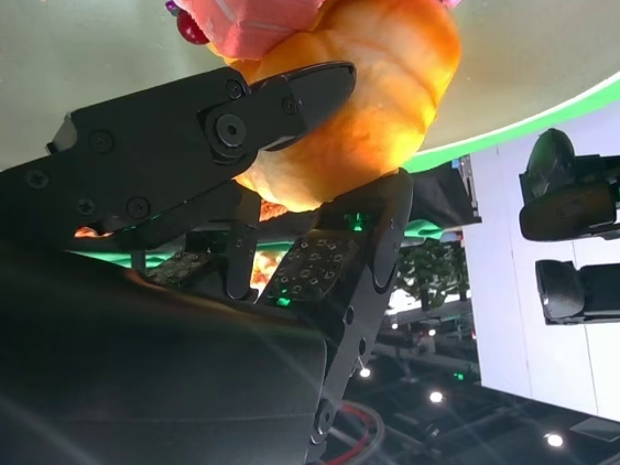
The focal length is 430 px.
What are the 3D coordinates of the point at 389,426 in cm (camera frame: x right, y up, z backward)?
(88.8, -216.8, -476.8)

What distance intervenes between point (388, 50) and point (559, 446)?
4.153 m

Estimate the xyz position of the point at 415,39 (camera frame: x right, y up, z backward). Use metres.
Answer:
(0.028, 0.052, -0.112)

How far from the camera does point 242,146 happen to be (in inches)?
3.24

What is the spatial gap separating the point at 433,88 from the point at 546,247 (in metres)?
2.290

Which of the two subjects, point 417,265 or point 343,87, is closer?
point 343,87

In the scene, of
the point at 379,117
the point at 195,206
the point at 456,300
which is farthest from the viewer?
the point at 456,300

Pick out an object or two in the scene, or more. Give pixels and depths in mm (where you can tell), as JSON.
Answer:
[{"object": "bread", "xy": [373, 79], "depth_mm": 109}, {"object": "pink cake", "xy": [264, 8]}]

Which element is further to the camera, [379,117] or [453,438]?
[453,438]

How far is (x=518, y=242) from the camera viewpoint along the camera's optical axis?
7.322 feet

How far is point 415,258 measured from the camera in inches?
172.37

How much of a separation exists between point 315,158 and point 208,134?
38mm

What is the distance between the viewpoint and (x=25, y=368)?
0.047 meters

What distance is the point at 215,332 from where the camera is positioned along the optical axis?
0.062 m

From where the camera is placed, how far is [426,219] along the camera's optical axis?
104.4 cm

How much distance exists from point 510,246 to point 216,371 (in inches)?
97.33

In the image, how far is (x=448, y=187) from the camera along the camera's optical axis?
1.063 m

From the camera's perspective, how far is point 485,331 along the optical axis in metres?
2.465
